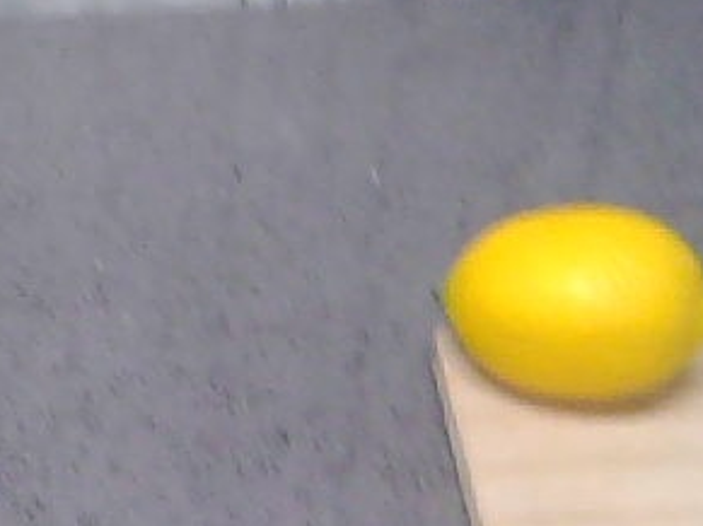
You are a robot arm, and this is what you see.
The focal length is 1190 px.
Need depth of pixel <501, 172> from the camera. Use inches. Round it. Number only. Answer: 22
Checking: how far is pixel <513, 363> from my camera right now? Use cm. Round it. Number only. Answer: 40
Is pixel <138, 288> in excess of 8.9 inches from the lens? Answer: Yes.
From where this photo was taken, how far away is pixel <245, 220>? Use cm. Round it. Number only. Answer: 53
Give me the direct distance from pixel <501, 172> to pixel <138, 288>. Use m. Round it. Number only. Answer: 0.18
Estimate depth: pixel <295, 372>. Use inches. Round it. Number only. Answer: 18
